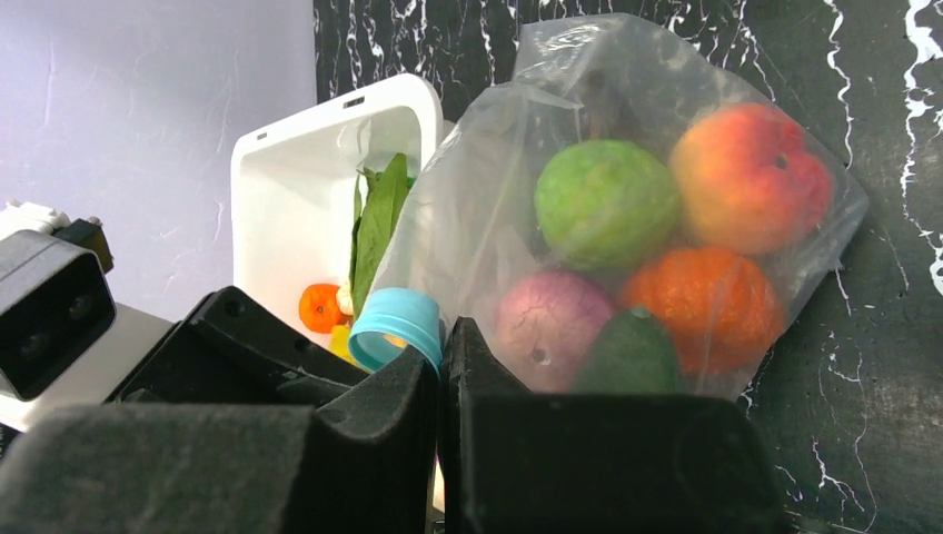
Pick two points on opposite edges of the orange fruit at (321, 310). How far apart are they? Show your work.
True size ~ 6.8 cm
Opposite edges: (314, 285), (328, 332)
Apparent size = sqrt((328 - 314)**2 + (332 - 285)**2) = 49 px
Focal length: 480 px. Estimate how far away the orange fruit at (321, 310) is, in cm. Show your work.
Distance from the camera = focal length * true size / apparent size = 480 * 6.8 / 49 = 66.6 cm
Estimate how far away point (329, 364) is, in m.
0.206
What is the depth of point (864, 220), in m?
0.277
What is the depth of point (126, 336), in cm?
18.7
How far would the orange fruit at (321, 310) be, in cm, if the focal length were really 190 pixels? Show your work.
Distance from the camera = focal length * true size / apparent size = 190 * 6.8 / 49 = 26.4 cm
